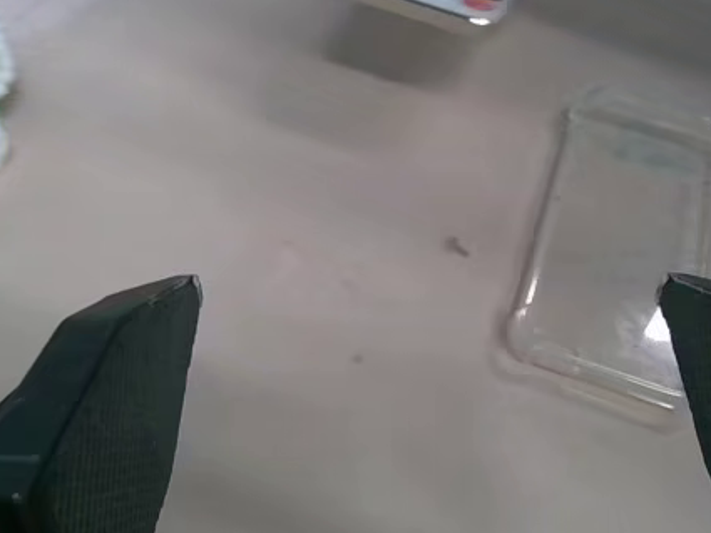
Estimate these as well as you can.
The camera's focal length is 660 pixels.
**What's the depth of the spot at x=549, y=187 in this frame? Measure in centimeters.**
22.3 cm.

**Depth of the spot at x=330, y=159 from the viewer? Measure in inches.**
8.8 in.

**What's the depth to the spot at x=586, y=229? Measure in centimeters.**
21.3 cm.

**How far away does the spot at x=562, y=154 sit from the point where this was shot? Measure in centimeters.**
23.1 cm.

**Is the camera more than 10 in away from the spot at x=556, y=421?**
No.

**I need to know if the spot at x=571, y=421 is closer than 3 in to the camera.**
No.

